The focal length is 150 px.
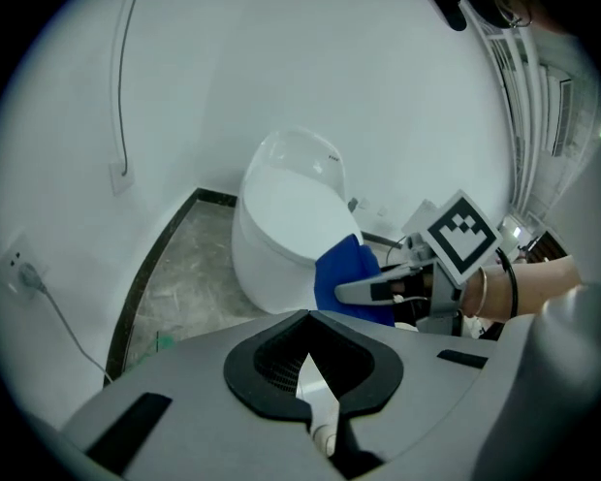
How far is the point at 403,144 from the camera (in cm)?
86.6

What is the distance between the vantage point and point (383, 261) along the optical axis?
1.335 meters

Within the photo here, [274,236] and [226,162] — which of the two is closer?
[274,236]

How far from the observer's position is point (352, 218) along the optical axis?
46.8cm

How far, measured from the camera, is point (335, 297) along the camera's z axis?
191 mm

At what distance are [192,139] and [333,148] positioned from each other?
2.564ft

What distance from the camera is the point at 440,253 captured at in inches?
3.83

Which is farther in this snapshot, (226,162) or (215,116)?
(226,162)

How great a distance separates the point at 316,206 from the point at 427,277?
343 mm

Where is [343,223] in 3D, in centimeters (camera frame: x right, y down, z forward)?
(12.8, -5.0, 42.0)

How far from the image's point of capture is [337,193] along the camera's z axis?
2.009 ft

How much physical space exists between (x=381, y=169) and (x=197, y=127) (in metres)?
1.296

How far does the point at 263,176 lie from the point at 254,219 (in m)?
0.200

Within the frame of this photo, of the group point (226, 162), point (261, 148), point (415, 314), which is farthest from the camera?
point (226, 162)

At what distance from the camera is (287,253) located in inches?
10.99

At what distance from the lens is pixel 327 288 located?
20.4 centimetres

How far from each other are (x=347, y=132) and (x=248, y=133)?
0.616 m

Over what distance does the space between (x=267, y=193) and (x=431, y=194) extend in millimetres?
1814

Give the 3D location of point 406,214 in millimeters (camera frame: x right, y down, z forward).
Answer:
(1161, -282, 1372)

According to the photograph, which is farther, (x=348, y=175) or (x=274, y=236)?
(x=348, y=175)

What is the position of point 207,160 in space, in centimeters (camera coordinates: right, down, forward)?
(-57.4, -49.2, 75.2)

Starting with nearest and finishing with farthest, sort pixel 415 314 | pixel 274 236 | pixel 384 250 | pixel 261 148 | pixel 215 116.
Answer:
pixel 415 314, pixel 274 236, pixel 261 148, pixel 215 116, pixel 384 250

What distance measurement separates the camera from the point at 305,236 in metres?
0.317
